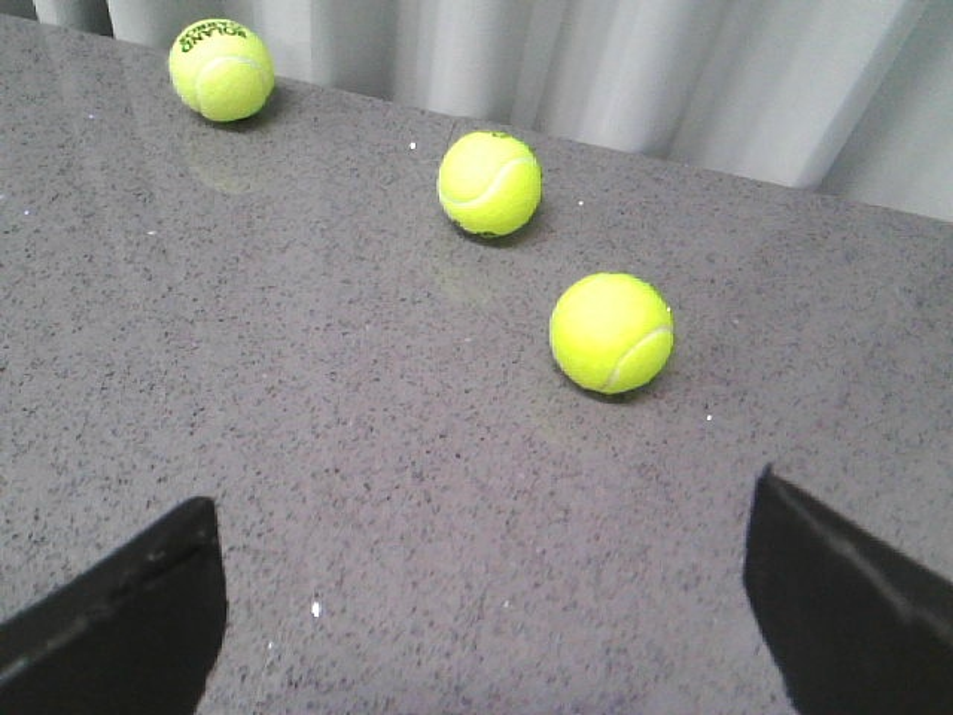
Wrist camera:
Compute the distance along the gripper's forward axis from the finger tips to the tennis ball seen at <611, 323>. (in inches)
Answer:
It's 10.4 inches.
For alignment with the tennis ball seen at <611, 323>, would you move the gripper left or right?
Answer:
Going by the photo, right.
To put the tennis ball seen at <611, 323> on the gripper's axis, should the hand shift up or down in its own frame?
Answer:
The gripper should go down.
